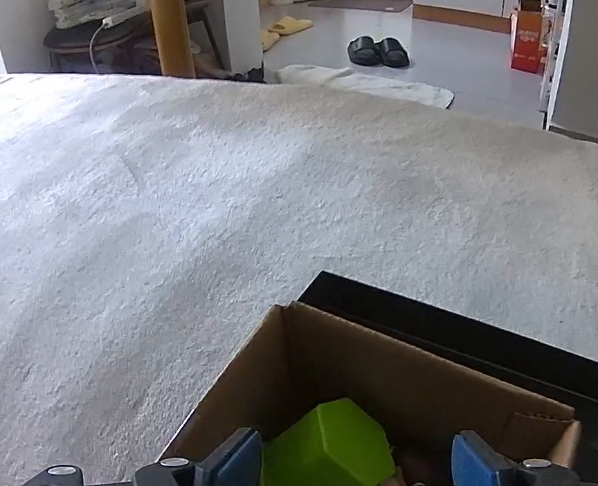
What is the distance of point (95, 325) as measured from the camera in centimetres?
37.5

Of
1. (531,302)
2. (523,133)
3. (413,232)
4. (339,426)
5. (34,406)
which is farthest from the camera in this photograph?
(523,133)

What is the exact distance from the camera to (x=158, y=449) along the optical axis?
290 millimetres

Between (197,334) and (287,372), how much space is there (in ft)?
0.386

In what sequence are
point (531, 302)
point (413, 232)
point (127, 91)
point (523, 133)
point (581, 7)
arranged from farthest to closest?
point (581, 7), point (127, 91), point (523, 133), point (413, 232), point (531, 302)

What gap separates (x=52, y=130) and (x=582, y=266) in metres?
0.706

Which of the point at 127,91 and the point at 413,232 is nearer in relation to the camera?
the point at 413,232

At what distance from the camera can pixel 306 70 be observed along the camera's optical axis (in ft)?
6.079

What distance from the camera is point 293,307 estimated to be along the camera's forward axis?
23.6 centimetres

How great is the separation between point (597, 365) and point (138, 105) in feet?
2.217

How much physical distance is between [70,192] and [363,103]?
1.228ft

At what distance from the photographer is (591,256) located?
0.402 meters

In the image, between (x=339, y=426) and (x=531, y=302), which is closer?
(x=339, y=426)

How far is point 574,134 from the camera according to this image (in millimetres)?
1366

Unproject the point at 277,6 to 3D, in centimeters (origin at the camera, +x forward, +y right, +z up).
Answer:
(267.0, -14.6, 132.0)

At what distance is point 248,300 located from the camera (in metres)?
0.384

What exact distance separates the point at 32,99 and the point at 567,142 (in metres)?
0.858

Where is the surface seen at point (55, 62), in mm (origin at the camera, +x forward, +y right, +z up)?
(1408, -757, 574)

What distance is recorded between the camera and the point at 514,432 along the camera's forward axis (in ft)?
0.665

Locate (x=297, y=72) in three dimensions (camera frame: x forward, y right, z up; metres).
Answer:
(1.842, -0.014, 0.632)

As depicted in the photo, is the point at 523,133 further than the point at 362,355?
Yes

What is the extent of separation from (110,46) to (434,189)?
1.144 meters

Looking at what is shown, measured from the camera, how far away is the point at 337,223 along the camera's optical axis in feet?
1.506
